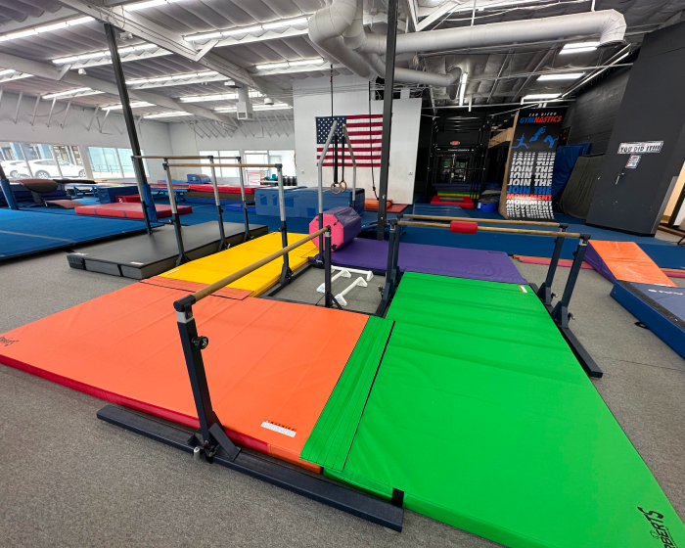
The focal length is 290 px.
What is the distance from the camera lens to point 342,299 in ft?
10.1

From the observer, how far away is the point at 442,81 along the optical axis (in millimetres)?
7211

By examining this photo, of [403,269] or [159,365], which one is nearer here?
[159,365]

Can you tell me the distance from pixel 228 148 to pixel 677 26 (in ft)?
65.2

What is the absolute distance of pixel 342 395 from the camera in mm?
1648

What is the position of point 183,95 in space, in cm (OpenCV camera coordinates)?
(-674, -757, 1213)

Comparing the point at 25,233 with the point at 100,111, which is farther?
the point at 100,111

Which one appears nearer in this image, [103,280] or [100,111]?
[103,280]

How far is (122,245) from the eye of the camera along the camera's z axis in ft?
14.4

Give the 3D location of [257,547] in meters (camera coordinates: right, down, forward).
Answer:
(-0.33, 1.08, 1.13)

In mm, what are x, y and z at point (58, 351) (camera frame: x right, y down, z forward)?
(-2026, 555, 2039)

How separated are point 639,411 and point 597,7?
7.39 m

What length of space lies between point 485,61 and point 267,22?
5.61 meters

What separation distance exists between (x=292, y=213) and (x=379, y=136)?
13.6 ft

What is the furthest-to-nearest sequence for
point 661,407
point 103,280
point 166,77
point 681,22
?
1. point 166,77
2. point 681,22
3. point 103,280
4. point 661,407

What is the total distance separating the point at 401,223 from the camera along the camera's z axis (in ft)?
9.10

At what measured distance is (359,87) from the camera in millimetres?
8930

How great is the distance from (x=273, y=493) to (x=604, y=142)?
11.3 m

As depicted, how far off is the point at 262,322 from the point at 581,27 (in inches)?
257

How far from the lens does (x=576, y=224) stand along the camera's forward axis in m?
7.03

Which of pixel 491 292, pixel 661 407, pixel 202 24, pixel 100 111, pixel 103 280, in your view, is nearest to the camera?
pixel 661 407

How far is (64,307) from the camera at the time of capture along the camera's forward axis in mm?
2916

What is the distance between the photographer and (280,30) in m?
6.36
